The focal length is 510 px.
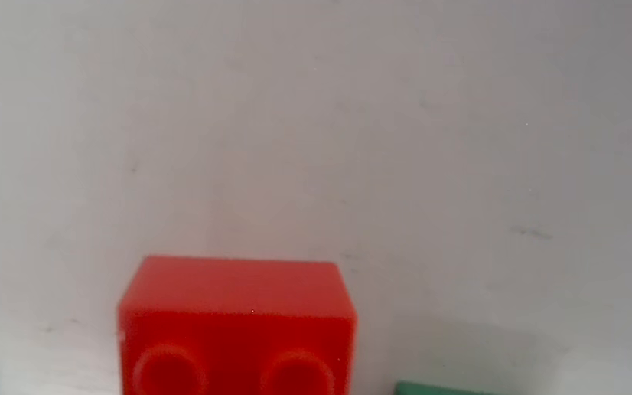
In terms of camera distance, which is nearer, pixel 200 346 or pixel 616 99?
pixel 200 346

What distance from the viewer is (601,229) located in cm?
11.8

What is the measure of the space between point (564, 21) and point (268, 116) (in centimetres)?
5.7

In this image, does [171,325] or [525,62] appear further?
[525,62]

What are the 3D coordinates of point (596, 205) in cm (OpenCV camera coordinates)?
(5.5, 0.3, 11.7)

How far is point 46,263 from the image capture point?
9.8 cm

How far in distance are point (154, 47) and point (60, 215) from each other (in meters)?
0.036

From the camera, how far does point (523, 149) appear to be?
112mm

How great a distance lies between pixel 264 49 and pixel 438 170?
41 mm

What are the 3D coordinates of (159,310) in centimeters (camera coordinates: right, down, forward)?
(-2.1, 1.4, 6.6)

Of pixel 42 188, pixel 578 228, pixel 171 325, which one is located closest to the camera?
pixel 171 325

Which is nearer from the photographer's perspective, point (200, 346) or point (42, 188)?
point (200, 346)

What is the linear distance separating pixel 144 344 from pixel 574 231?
0.091 meters

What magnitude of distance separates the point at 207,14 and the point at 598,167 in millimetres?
82

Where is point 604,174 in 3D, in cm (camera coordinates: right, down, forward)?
(5.6, -0.3, 11.6)

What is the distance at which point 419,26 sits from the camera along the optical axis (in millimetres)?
106

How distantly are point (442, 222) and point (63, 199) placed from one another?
3.04 inches

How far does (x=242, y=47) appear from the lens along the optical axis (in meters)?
0.100

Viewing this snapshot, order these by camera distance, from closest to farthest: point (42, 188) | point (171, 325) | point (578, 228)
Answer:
point (171, 325), point (42, 188), point (578, 228)

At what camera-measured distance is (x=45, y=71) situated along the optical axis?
0.093 meters

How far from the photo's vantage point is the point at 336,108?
10.5cm

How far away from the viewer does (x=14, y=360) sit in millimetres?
99

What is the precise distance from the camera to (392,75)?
4.17 inches
